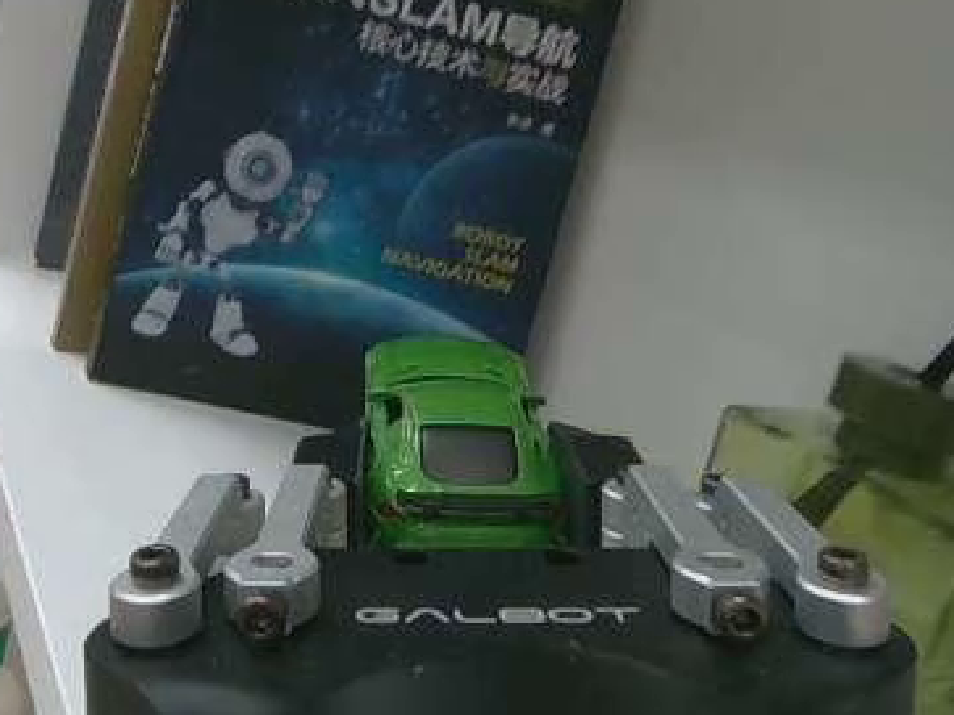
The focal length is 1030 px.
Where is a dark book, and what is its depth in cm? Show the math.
Pixel: (398, 17)
Endpoints: (158, 81), (566, 193)
Apparent span = √((566 − 158)² + (193 − 81)²) = 423 px
Physical span ≈ 17.2 cm
Distance = focal length × physical span ÷ apparent span = 1030 × 17.2 ÷ 423 = 41.9 cm
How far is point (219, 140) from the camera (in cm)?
41.8
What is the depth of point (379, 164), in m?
0.423
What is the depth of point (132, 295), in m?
0.424
